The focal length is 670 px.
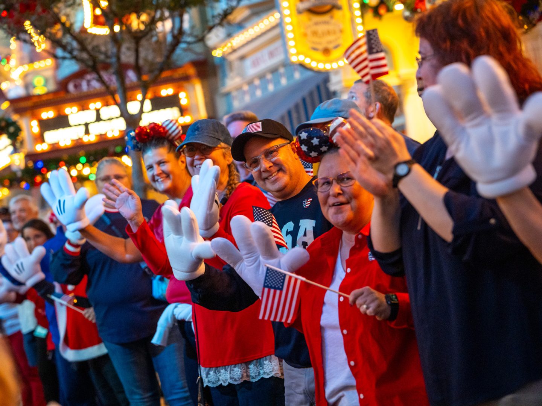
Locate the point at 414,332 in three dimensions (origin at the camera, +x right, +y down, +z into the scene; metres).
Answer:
(0.49, 0.45, 2.32)

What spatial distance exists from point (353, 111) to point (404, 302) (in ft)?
2.38

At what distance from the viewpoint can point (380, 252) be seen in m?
2.04

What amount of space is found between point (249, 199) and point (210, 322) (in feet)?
1.96

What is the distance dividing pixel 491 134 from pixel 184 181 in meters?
2.72

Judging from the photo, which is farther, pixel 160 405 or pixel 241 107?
pixel 241 107

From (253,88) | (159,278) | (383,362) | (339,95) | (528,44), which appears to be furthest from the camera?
(253,88)

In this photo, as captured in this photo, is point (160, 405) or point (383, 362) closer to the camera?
point (383, 362)

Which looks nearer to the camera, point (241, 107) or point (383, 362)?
point (383, 362)

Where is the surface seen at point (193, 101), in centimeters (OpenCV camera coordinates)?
(-187, -244, 1623)

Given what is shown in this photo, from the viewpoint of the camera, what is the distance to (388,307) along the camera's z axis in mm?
2163

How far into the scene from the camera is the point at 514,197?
62.3 inches

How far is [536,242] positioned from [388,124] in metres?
2.04

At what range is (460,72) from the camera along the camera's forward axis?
57.6 inches

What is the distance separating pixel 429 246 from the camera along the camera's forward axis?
6.17 ft

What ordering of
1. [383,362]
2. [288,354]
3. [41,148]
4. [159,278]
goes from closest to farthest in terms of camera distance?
[383,362] → [288,354] → [159,278] → [41,148]

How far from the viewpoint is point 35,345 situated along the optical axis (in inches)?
239

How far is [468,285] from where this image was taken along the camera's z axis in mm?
1774

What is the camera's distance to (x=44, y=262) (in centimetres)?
554

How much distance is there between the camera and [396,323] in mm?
2218

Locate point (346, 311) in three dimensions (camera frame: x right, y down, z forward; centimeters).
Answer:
(26, 37, 233)

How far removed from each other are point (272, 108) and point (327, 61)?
15.8 feet

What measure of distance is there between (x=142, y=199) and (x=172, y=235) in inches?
83.1
